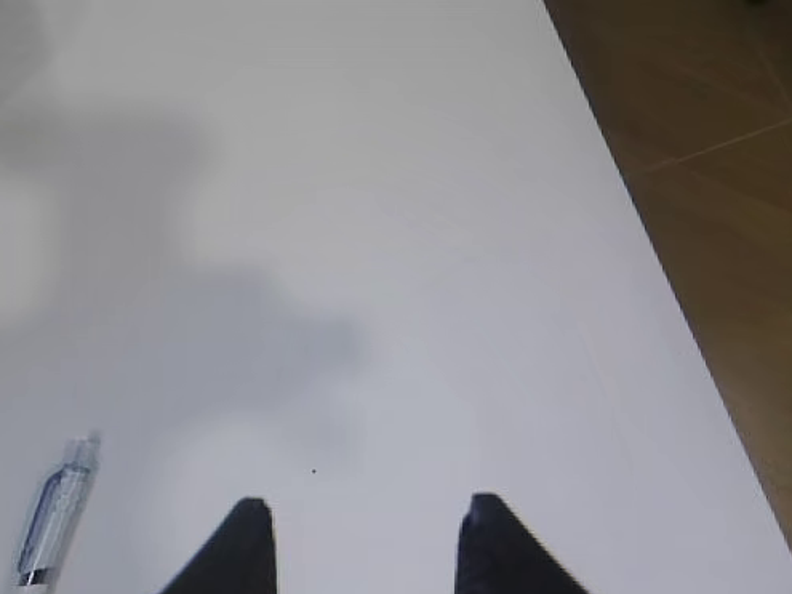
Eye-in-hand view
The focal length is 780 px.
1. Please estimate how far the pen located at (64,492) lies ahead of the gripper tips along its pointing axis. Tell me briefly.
Approx. 185 mm.
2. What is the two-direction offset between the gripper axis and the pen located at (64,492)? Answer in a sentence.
Move the gripper 124 mm to the left and 119 mm down.
